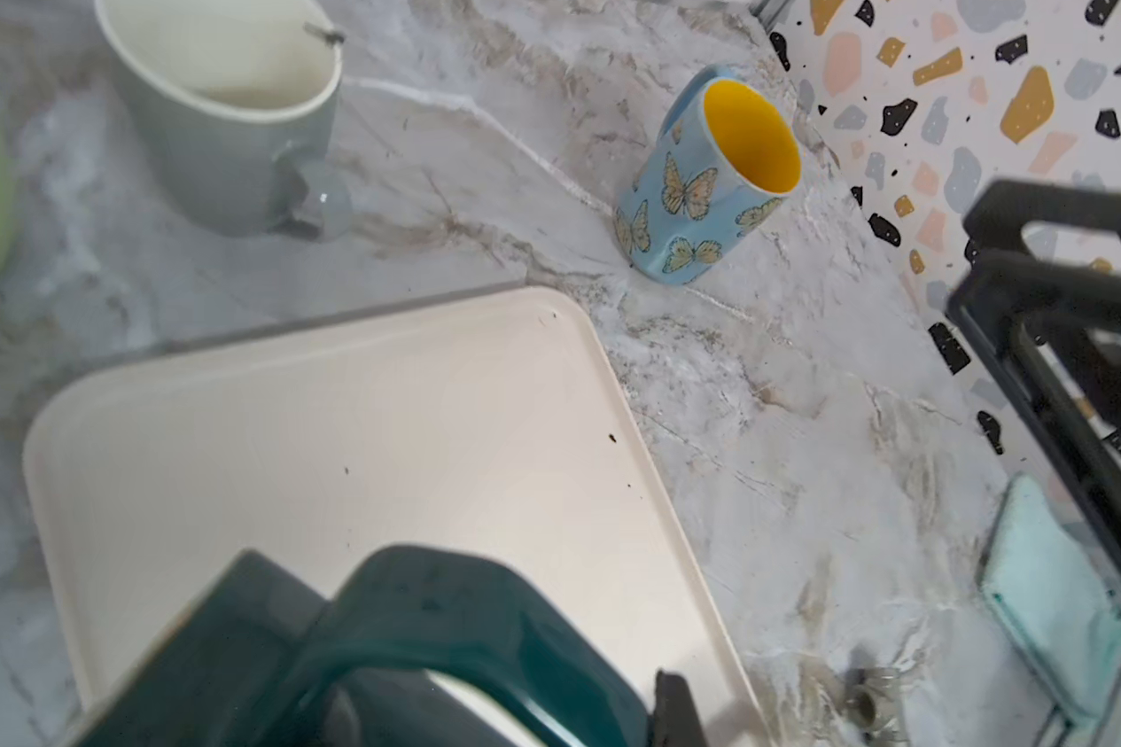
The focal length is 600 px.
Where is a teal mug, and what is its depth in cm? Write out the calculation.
Location: (721, 173)
Endpoints: (656, 144), (754, 228)
Size in pixels = √((754 - 656)² + (228 - 144)²) = 129 px
Actual size ≈ 8.2 cm
Depth = focal length × actual size / size in pixels = 600 × 8.2 / 129 = 38.1 cm
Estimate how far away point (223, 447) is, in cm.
26.8
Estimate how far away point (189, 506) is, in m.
0.25
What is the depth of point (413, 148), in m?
0.38
